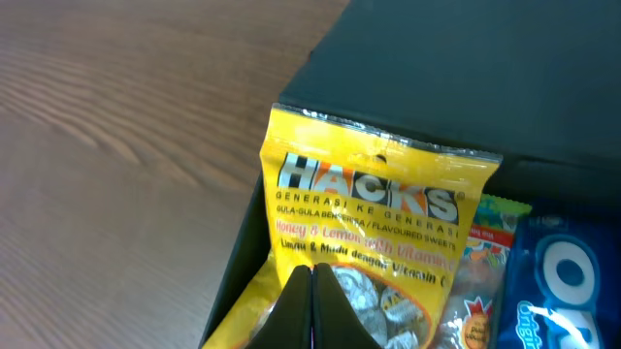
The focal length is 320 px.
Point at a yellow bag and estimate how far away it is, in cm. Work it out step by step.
Pixel: (374, 192)
Edges: (266, 209), (460, 255)
Span in the image = √((460 − 266)² + (255 − 209)²) = 199 px
Actual span ≈ 9.3 cm
Distance from the camera = focal length × actual span ÷ span in the image = 320 × 9.3 ÷ 199 = 15.0 cm
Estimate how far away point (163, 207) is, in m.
0.28
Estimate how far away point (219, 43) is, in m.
0.30
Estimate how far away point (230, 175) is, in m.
0.27
